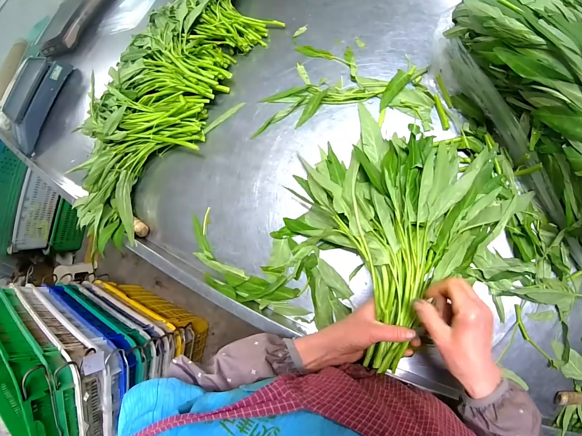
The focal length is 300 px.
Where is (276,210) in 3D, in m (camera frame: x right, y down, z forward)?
(-0.024, -0.012, 0.486)

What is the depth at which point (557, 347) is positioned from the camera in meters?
0.321

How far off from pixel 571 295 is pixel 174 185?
0.752m

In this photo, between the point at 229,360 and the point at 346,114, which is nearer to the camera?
the point at 229,360

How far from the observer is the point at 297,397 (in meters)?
0.221

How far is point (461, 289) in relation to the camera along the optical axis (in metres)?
0.265

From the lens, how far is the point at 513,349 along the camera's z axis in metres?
0.354

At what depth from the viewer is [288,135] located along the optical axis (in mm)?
502

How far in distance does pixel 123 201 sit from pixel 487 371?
0.636m

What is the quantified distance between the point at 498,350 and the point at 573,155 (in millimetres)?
315

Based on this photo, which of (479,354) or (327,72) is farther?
(327,72)

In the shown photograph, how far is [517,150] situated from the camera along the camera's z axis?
368 millimetres

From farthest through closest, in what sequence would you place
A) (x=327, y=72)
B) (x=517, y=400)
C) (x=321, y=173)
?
(x=327, y=72), (x=321, y=173), (x=517, y=400)

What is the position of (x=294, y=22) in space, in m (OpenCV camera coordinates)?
(-0.002, -0.413, 0.540)

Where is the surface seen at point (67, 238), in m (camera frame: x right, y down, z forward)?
(-1.397, 0.085, 1.502)

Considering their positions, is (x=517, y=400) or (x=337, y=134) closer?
(x=517, y=400)

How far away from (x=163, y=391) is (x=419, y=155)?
45.8cm

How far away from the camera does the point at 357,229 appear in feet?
1.220

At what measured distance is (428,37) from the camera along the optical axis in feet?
1.535

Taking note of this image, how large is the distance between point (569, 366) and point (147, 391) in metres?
0.634

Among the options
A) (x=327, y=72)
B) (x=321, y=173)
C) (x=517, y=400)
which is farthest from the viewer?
(x=327, y=72)

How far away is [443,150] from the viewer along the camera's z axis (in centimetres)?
41.9

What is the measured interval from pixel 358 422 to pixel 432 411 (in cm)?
8.9
